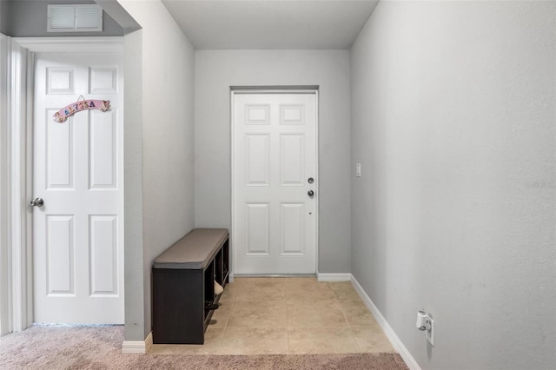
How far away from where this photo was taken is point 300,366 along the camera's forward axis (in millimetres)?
1707

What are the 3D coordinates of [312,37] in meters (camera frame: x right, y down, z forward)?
(0.34, -1.44, 2.81)

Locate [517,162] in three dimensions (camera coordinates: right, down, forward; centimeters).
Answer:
(77, -7, 93)

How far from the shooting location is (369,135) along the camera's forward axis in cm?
243

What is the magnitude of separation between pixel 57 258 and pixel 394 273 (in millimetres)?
2480

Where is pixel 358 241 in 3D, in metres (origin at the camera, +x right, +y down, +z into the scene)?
(0.79, 0.55, 2.81)

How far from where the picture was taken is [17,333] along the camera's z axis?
6.82 ft

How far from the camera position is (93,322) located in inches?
86.2

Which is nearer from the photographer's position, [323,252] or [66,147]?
[66,147]

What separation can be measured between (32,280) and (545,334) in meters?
2.98

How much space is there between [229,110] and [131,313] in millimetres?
2127

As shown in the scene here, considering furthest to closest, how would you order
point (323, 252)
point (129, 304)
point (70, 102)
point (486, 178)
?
point (323, 252) → point (70, 102) → point (129, 304) → point (486, 178)

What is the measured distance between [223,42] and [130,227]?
207 centimetres

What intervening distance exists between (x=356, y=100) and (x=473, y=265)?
2.05 m

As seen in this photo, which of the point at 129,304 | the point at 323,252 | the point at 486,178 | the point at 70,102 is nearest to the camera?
the point at 486,178

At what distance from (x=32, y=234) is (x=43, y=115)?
91 cm

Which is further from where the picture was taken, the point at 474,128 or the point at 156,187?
the point at 156,187

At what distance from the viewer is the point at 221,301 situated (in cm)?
262

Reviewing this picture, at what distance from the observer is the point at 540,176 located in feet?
2.79

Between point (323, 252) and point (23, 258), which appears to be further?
point (323, 252)

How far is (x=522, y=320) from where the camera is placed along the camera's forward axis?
36.0 inches

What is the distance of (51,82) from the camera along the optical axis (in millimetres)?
2176

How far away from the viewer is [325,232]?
3125 mm
